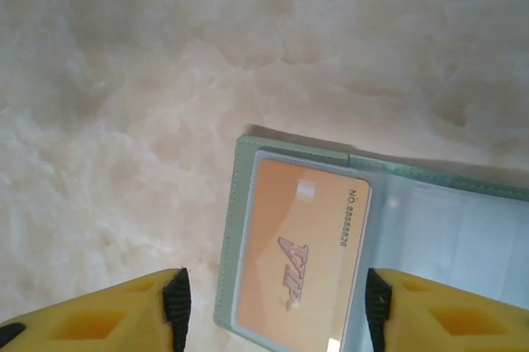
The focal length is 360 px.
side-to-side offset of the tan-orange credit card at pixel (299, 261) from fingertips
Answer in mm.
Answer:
10 to the right
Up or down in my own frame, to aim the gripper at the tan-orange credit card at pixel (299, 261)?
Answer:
down
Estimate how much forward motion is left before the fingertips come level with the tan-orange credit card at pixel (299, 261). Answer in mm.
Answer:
56
